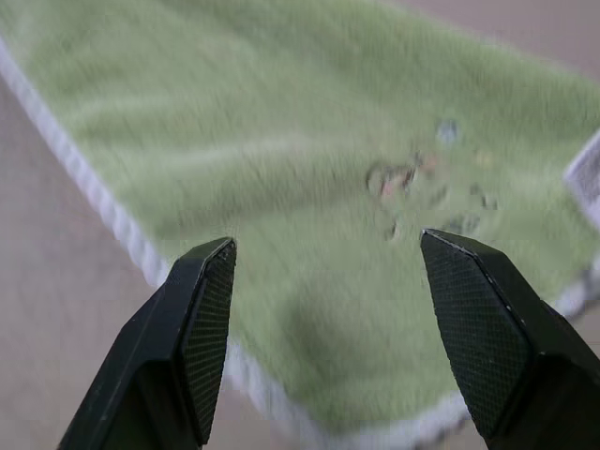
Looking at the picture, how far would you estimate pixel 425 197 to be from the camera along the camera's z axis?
0.153 meters

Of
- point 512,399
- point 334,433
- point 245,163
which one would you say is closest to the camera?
point 512,399

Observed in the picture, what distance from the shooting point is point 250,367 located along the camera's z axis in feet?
0.395

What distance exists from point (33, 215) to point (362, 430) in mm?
152

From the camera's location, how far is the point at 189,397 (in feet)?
0.208

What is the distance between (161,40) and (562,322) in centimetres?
20.5

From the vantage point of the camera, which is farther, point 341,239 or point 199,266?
point 341,239

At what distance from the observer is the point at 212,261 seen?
0.079 m

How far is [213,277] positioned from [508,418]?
0.200 ft

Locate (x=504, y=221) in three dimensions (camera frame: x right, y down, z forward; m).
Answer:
(0.085, -0.001, 0.148)

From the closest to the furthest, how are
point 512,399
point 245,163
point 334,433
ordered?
point 512,399, point 334,433, point 245,163

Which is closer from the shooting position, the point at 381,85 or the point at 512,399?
the point at 512,399

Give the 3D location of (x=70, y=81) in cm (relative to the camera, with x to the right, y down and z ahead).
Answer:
(-11.0, -7.0, 17.9)

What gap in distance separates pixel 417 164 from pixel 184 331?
5.00 inches

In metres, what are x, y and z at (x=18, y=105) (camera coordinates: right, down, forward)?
(-0.133, -0.057, 0.176)

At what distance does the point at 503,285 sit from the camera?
69 millimetres

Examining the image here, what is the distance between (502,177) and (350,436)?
11.8cm

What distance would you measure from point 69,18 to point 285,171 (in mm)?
156

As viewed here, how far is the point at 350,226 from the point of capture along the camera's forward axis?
145 mm

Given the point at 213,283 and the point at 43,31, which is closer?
the point at 213,283

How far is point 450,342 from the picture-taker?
0.085 m

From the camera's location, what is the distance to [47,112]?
17.0cm

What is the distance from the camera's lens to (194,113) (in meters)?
0.170
